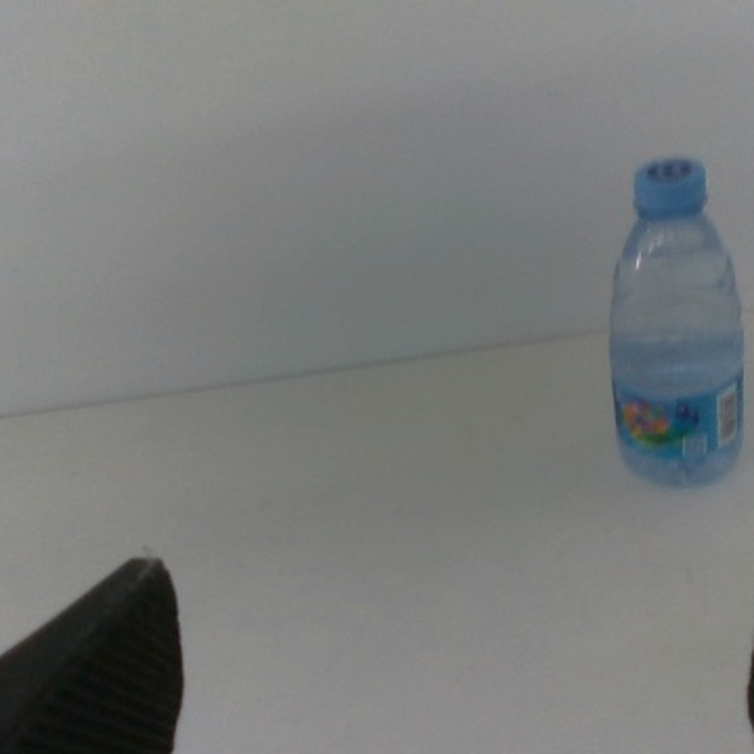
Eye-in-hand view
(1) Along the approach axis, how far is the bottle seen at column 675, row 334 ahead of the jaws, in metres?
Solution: Around 0.337 m
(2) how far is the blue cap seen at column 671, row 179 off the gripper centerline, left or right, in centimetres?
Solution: Right by 10.8 cm
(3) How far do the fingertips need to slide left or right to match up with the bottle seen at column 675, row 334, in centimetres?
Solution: Right by 11.8 cm
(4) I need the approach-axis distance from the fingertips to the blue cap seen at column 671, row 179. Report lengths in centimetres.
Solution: Around 33.5 cm
